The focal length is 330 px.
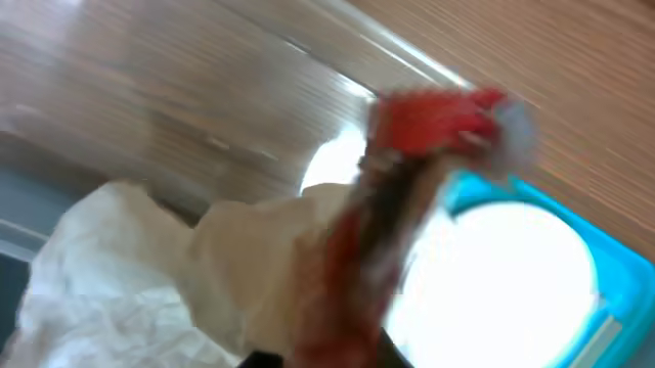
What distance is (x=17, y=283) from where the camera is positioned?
10.31 inches

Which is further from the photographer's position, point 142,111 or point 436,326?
point 436,326

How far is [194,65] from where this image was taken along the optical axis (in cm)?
24.9

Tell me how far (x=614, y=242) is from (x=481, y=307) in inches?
5.62

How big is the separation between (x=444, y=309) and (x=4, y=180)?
380mm

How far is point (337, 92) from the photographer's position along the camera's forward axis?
0.266 metres

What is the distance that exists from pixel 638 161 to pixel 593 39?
0.129 m

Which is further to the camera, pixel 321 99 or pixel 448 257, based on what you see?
pixel 448 257

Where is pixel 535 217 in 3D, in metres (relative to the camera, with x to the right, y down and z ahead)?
(0.191, 0.030, 0.305)

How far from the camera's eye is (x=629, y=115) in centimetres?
30.9

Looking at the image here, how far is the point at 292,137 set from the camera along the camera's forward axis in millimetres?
269

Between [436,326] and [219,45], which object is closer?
[219,45]

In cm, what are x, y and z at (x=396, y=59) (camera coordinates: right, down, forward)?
(5.5, -10.2, 26.9)

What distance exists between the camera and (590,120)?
30.5 cm

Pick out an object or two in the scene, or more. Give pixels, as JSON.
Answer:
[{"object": "napkin", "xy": [122, 267]}]

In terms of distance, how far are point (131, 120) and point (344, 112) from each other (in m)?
0.164

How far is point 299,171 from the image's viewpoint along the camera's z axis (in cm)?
27.6

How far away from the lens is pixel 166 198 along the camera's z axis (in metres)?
0.265
